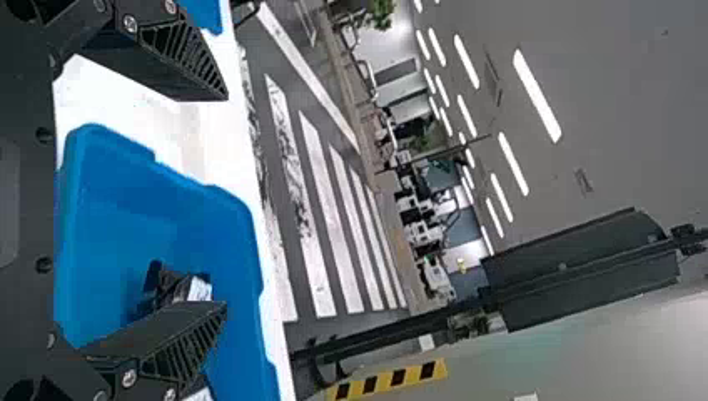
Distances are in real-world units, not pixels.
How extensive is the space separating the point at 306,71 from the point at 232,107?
15.250ft

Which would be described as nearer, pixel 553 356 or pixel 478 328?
pixel 553 356

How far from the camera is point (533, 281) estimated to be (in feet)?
4.871

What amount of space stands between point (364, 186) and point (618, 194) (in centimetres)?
375.9

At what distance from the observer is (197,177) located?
0.528 m

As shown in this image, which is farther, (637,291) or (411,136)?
(411,136)

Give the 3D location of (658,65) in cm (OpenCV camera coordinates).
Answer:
(198.6, -88.3, 238.9)

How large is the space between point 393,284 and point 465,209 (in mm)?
3279

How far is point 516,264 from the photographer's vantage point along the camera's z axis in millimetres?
1593

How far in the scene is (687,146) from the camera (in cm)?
239.2

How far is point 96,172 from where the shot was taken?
1.043 ft

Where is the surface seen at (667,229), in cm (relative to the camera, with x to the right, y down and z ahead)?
(244.6, 24.6, 286.0)

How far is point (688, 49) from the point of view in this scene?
2.129 metres

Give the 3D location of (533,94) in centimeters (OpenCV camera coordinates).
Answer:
(213.8, -128.7, 444.0)

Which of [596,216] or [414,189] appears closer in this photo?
[596,216]

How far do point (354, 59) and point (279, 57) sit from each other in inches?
150.85

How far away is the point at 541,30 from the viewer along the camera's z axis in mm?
3725

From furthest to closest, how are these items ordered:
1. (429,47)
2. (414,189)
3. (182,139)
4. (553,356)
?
(414,189) → (429,47) → (553,356) → (182,139)

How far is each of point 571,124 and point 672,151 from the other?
4.523 feet

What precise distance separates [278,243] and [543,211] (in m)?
4.754

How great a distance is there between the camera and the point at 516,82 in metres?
4.893

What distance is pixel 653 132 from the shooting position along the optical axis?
8.713 feet

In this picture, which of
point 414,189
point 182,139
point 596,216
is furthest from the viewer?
point 414,189
